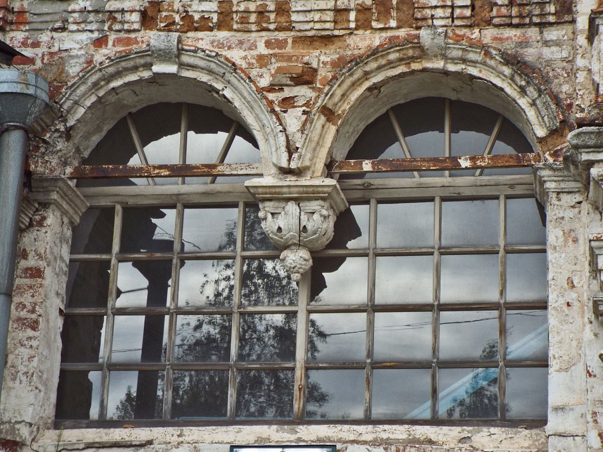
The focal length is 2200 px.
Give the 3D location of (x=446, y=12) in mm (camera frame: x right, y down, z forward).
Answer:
(886, -1307, 13414)

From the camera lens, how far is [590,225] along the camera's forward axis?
486 inches

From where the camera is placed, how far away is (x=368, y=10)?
1360 centimetres

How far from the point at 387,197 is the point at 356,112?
557 mm

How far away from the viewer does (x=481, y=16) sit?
13.4 meters

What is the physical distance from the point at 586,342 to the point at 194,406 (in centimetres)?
251

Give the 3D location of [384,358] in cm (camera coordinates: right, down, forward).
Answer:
(49, 78, 1295)

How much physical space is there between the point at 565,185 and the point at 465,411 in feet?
4.64

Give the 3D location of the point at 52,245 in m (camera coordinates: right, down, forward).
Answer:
(-1.52, 0.12, 13.40)

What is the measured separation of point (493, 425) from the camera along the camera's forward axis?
40.4 feet

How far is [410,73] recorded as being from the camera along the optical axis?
1336cm

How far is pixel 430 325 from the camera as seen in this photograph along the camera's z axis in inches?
511

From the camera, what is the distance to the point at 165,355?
523 inches

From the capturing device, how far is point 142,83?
1387cm

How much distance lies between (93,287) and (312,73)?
1.93 metres

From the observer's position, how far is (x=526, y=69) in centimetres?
1297

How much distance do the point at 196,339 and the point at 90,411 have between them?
77 centimetres

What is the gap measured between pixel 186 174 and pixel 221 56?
29.9 inches
